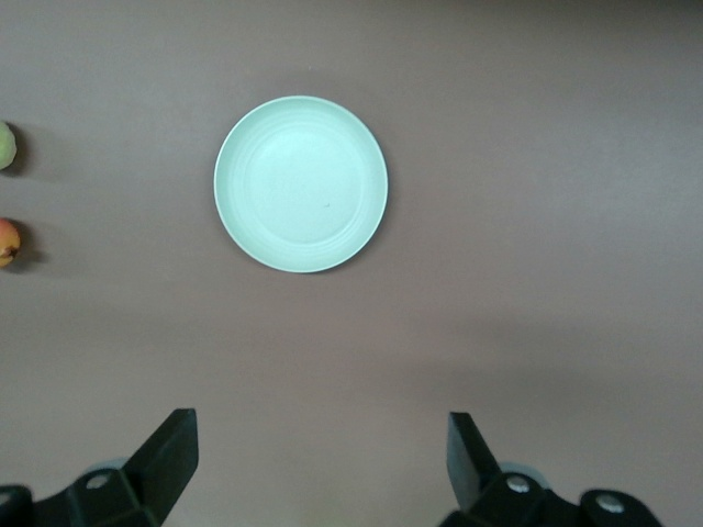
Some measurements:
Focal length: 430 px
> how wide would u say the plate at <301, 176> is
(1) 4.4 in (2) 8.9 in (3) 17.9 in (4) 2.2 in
2
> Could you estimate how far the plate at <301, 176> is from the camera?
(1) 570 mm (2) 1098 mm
1
